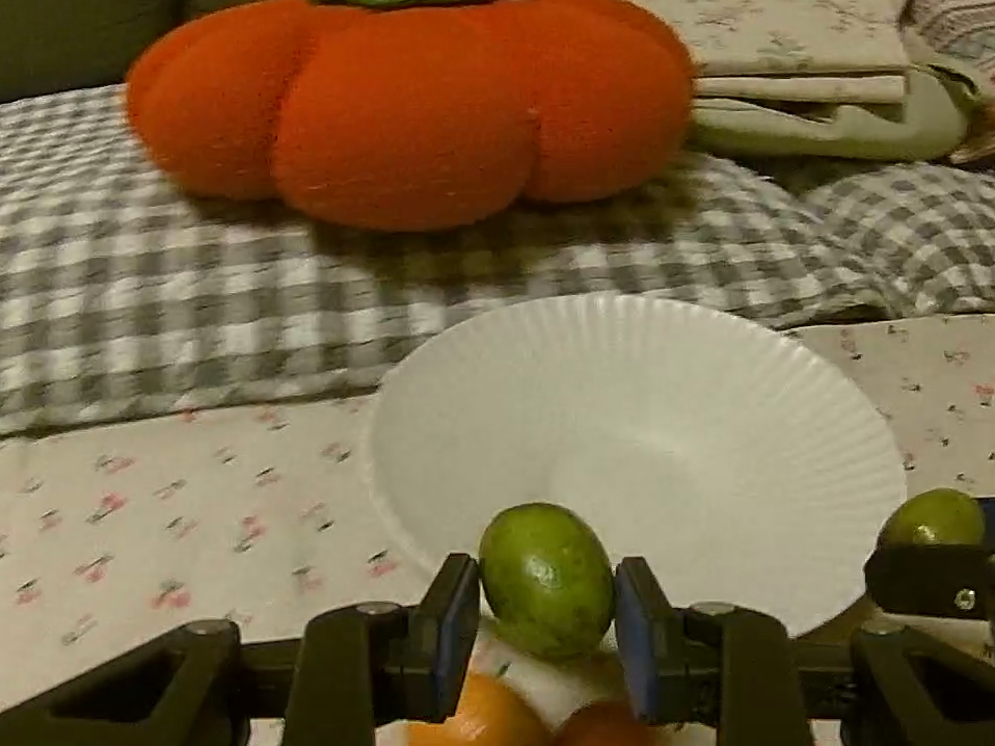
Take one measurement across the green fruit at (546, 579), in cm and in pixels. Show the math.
Physical size ≈ 3.3 cm
Endpoints: (534, 503), (561, 664)
Apparent size = √((561 - 534)² + (664 - 503)²) = 163 px
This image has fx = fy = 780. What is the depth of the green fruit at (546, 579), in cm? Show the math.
Distance = focal length × physical size / apparent size = 780 × 3.3 / 163 = 15.8 cm
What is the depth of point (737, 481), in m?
0.32
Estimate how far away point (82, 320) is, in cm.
33.3
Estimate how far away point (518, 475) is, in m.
0.32
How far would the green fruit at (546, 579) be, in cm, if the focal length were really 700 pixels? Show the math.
Distance = focal length × physical size / apparent size = 700 × 3.3 / 163 = 14.2 cm
